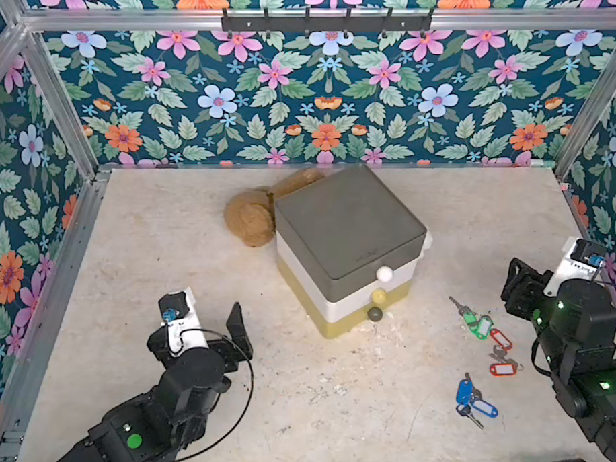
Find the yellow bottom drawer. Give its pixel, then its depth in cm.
(336, 329), 93.4 cm
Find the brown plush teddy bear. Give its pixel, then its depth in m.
(250, 212), 0.993 m
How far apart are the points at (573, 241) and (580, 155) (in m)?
0.62
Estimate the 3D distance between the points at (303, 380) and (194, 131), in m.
0.64
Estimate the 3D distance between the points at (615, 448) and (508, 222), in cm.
65.9
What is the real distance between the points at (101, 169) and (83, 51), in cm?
32.9
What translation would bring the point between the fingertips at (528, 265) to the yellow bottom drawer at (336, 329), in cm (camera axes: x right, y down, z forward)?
-29.9, 13.7, 14.0
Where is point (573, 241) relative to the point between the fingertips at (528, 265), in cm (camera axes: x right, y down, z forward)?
1.2, -4.6, -11.1
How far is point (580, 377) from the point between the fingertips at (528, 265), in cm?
24.3
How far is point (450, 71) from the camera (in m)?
1.07
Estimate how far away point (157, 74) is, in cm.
106.9
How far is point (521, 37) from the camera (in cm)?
100.1
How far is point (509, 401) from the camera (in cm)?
87.3
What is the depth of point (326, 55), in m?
1.04
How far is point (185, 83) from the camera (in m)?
1.08
